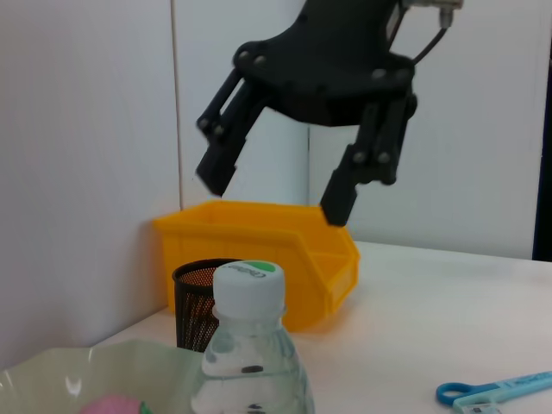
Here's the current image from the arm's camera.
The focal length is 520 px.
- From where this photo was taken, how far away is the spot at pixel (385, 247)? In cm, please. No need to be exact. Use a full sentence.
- Seen from the camera, the spot at pixel (385, 247) lies at a depth of 93 cm.
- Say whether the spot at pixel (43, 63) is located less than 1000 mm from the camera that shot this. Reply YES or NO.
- YES.
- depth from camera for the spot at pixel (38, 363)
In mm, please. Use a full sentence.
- The spot at pixel (38, 363) has a depth from the camera of 413 mm.
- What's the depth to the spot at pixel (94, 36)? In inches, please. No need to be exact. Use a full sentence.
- The distance from the camera to the spot at pixel (94, 36) is 21 in.
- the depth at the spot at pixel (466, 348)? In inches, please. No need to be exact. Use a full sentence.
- The depth of the spot at pixel (466, 348) is 21 in.
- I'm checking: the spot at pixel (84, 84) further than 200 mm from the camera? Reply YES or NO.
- YES.
